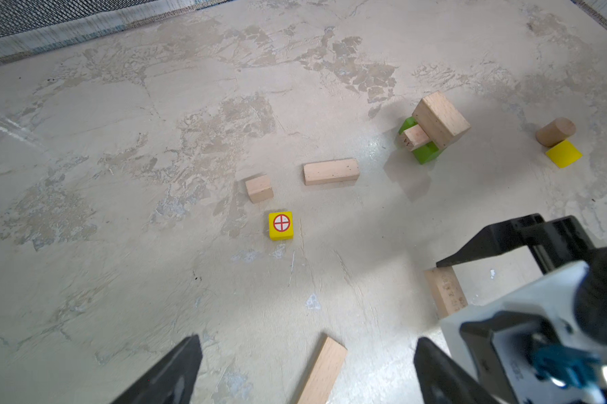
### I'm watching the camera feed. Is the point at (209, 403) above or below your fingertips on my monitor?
below

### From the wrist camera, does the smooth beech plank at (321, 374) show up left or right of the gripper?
right

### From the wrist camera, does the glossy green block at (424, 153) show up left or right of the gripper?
right

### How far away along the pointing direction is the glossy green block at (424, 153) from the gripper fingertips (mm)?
about 251 mm

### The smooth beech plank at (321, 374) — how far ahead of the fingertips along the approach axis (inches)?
about 2.8 in

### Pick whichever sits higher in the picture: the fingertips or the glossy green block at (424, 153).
the glossy green block at (424, 153)

